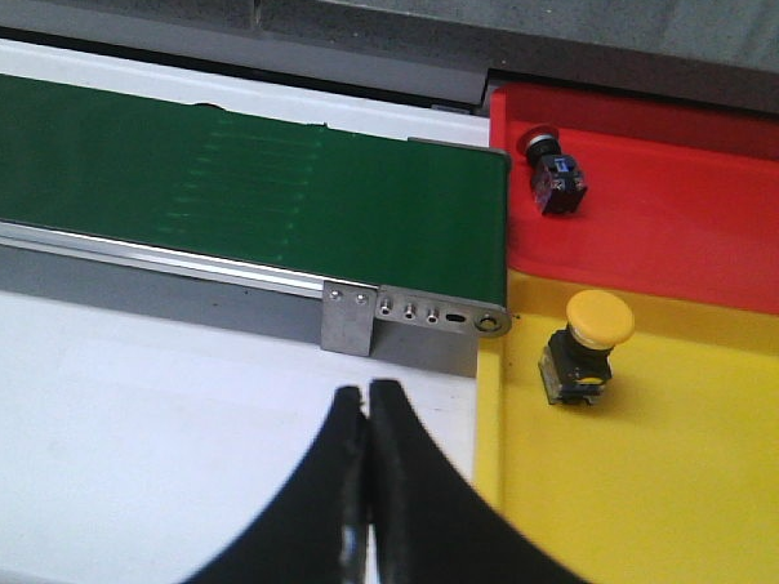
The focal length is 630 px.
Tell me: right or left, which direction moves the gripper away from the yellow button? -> Left
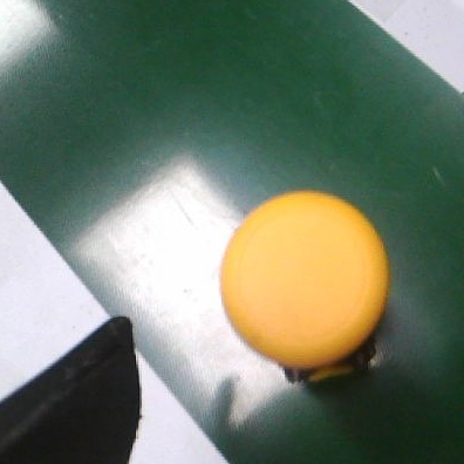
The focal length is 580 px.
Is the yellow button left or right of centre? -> Right
